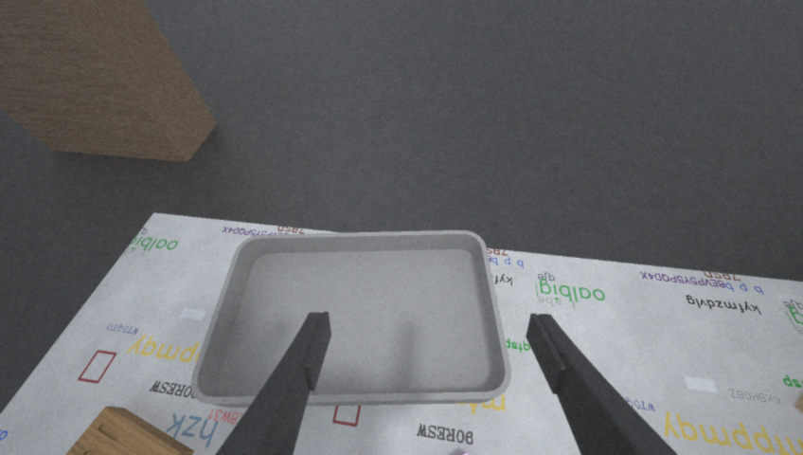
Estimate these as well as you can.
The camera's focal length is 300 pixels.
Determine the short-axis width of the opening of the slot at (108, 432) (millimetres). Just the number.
5
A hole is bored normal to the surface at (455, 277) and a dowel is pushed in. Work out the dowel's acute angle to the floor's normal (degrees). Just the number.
0
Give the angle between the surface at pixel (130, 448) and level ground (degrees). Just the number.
0
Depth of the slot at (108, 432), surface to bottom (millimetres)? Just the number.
3
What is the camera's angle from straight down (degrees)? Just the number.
35
